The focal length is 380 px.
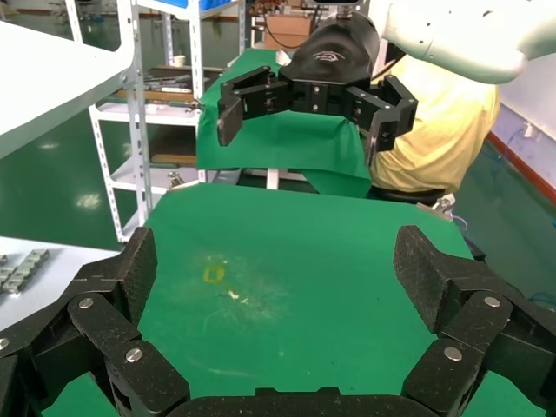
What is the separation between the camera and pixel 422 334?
0.538m

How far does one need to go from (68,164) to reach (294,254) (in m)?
2.661

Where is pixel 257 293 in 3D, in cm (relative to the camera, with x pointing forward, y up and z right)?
(57.0, -12.8, -3.2)

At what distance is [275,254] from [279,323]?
0.147 metres

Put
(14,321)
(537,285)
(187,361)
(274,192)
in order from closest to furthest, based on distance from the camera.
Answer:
(187,361)
(14,321)
(274,192)
(537,285)

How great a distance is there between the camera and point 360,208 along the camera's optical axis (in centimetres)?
80.3

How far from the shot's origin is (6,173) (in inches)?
100.48

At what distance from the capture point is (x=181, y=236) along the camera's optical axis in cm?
66.5

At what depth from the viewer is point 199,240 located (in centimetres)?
66.1

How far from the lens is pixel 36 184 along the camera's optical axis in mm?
2469

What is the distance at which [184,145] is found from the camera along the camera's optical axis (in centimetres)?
197.8

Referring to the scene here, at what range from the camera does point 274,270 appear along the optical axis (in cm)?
61.5

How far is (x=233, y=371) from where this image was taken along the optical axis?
45.5 cm

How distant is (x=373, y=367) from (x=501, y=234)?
2506mm

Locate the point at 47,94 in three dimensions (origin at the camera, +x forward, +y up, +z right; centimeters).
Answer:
(45.0, 14.3, -28.9)

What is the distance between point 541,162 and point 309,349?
3458mm

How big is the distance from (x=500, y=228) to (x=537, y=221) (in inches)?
13.61

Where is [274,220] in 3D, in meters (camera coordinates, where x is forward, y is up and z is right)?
(0.735, -0.023, -0.008)

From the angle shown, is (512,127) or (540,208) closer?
(540,208)

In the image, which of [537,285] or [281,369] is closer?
[281,369]

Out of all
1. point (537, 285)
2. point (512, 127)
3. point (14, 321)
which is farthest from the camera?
point (512, 127)

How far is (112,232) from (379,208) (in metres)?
1.774

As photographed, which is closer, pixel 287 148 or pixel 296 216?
pixel 296 216
